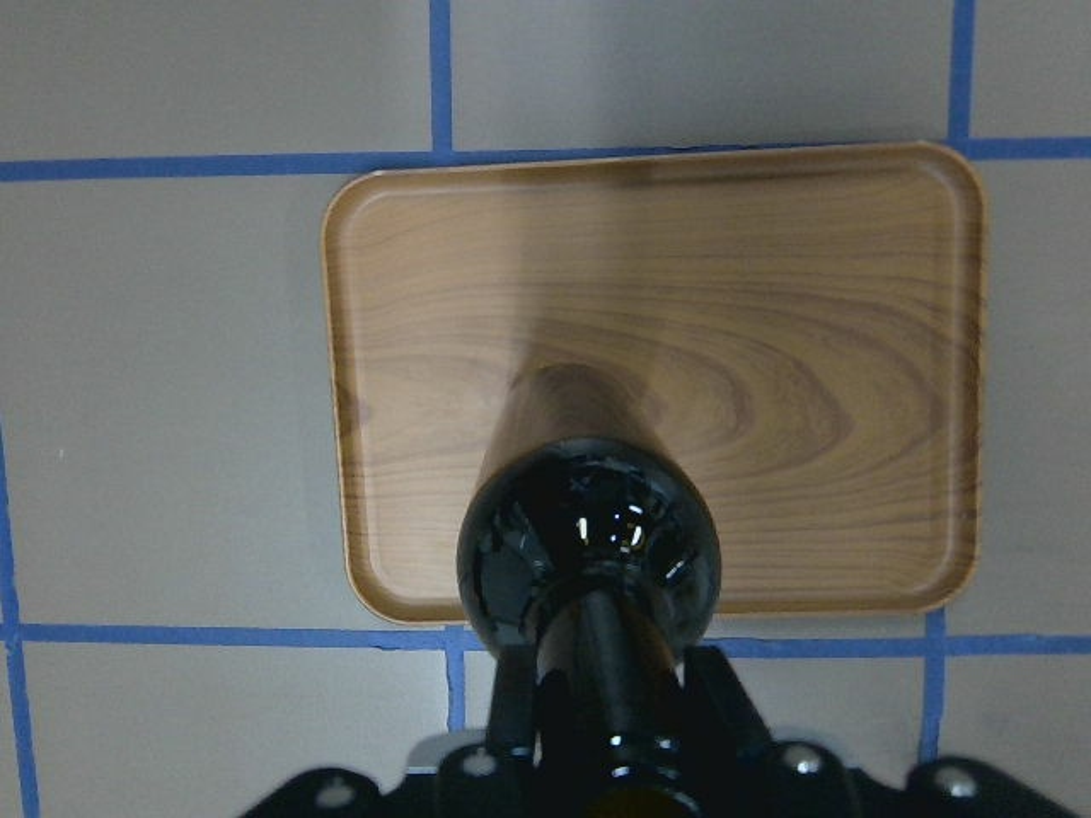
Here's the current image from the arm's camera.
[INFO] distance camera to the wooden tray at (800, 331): 15 inches.
